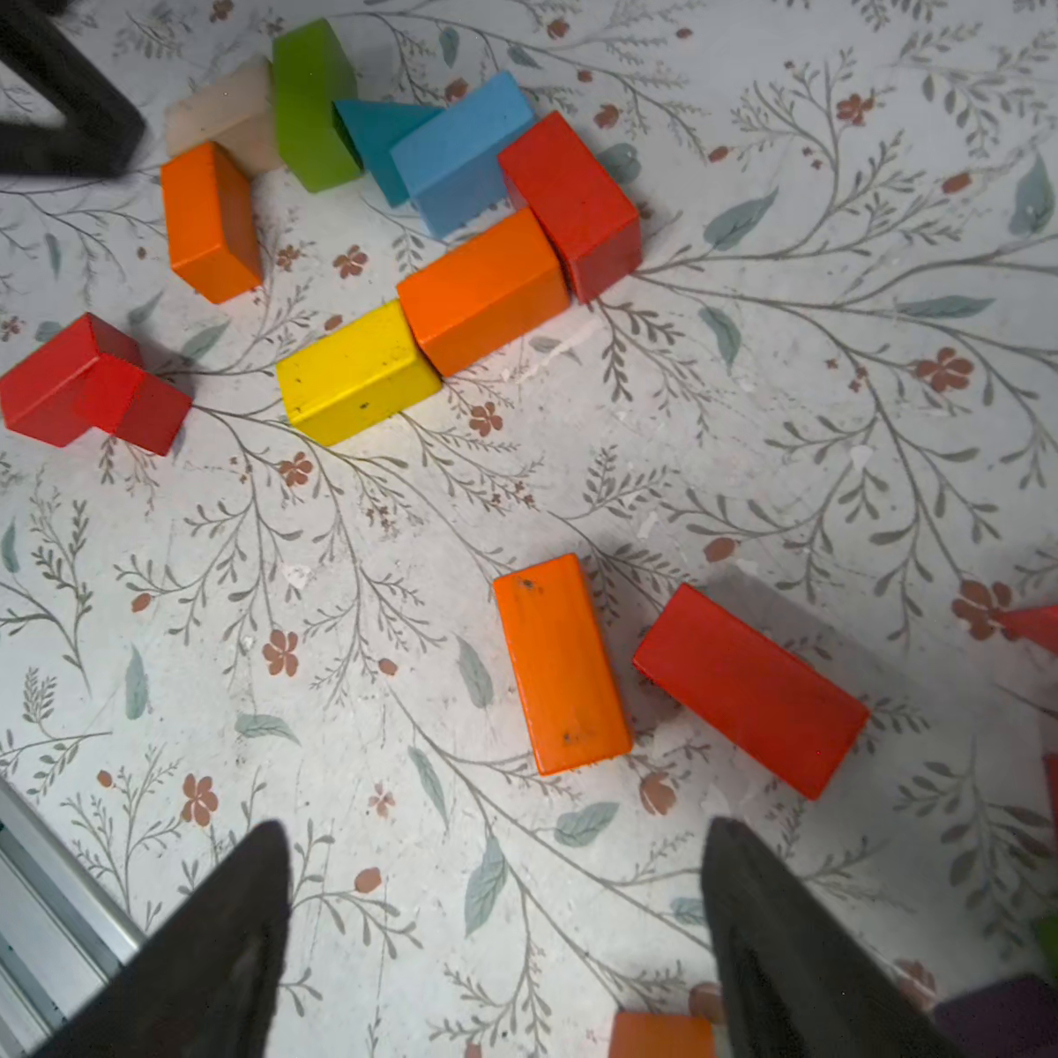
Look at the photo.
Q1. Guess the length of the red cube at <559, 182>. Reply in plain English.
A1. around 0.066 m

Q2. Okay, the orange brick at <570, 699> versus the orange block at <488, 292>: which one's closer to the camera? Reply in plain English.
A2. The orange brick, by the look of it.

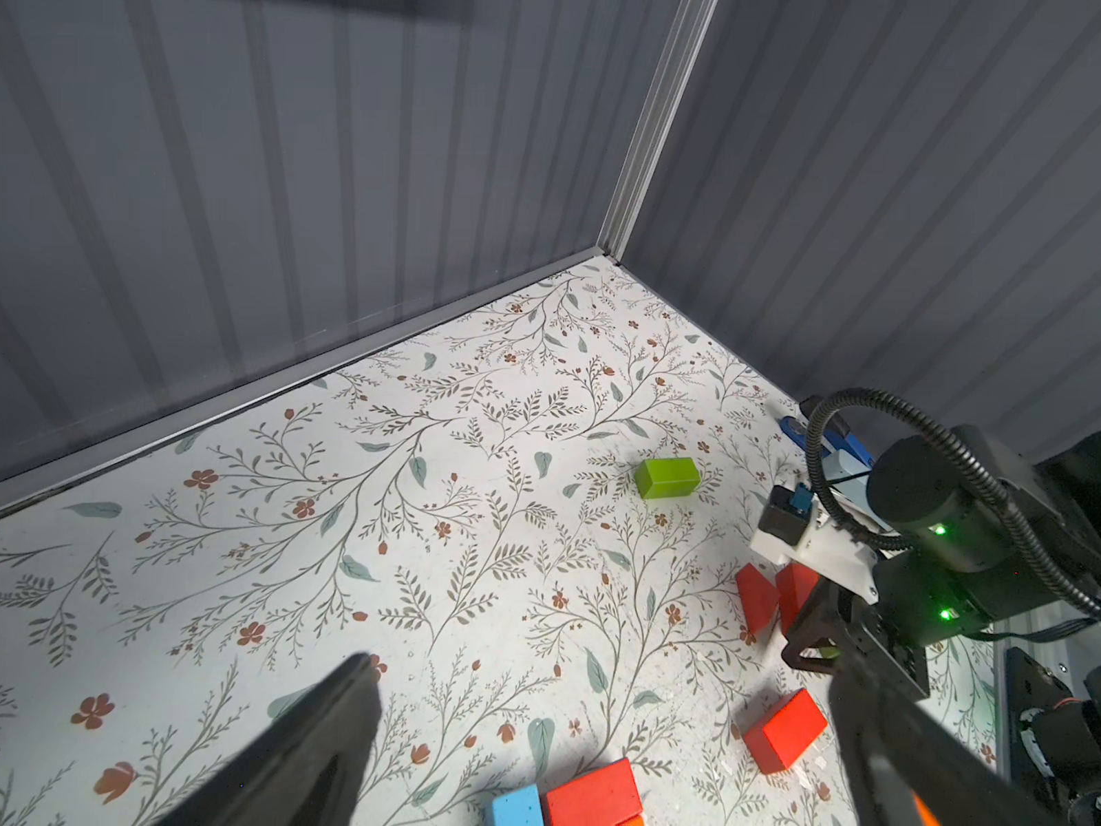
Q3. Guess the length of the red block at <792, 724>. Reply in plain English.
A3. around 0.065 m

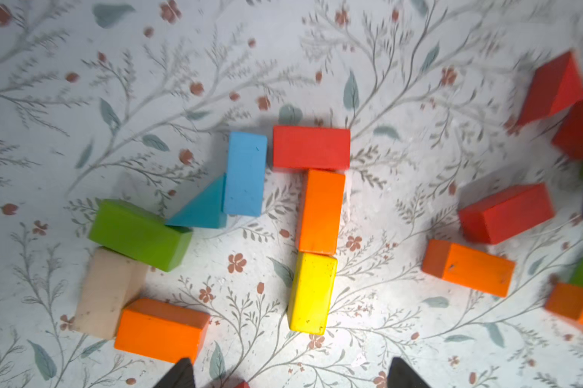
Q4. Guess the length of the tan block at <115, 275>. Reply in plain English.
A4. around 0.059 m

